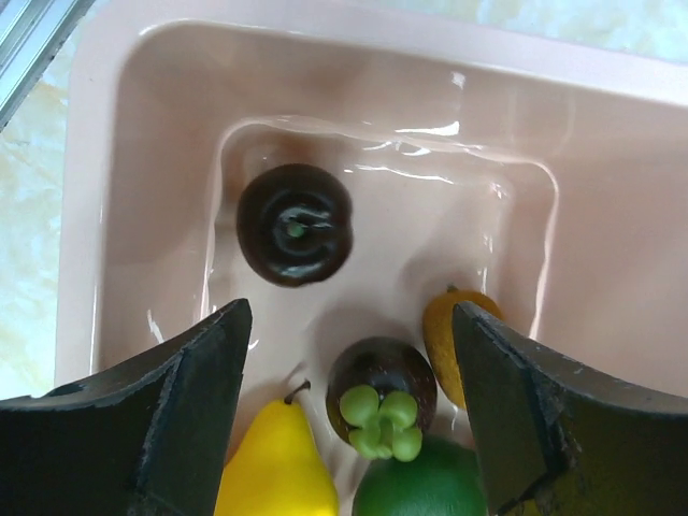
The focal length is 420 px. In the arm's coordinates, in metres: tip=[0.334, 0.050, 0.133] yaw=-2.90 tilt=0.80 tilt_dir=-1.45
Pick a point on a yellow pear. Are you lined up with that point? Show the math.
Yellow pear: at (275, 475)
Spot straight below the gripper: (332, 275)
Error right in the image ~ -0.034 m
Error up in the image ~ -0.103 m
Image right, in the arm's axes = (cos(yaw), sin(yaw)) = (cos(-2.90), sin(-2.90)) = (-0.971, -0.239)
Image up, in the arm's axes = (-sin(yaw), cos(yaw)) = (0.239, -0.971)
Move = error right * image right + error up * image up = -0.034 * (-0.971, -0.239) + (-0.103) * (0.239, -0.971) = (0.008, 0.108) m
Goal = tip + move = (0.334, 0.050) + (0.008, 0.108) = (0.342, 0.158) m
Distance to move = sqrt(0.008**2 + 0.108**2) = 0.108 m
Lined up (within 0.02 m)? 0.108 >= 0.02, so no
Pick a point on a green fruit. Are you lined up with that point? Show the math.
Green fruit: at (438, 484)
Spot straight below the gripper: (332, 275)
Error right in the image ~ 0.053 m
Error up in the image ~ -0.109 m
Image right, in the arm's axes = (cos(yaw), sin(yaw)) = (cos(-2.90), sin(-2.90)) = (-0.971, -0.239)
Image up, in the arm's axes = (-sin(yaw), cos(yaw)) = (0.239, -0.971)
Move = error right * image right + error up * image up = 0.053 * (-0.971, -0.239) + (-0.109) * (0.239, -0.971) = (-0.078, 0.093) m
Goal = tip + move = (0.334, 0.050) + (-0.078, 0.093) = (0.256, 0.143) m
Distance to move = sqrt((-0.078)**2 + 0.093**2) = 0.121 m
Lined up (within 0.02 m)? 0.121 >= 0.02, so no
